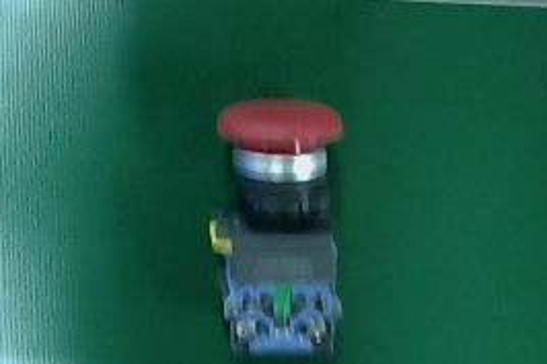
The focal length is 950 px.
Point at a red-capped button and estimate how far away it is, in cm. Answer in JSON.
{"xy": [260, 124], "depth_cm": 30.8}
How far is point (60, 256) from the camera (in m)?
0.32
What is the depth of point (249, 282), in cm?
30.5
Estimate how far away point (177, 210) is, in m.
0.32
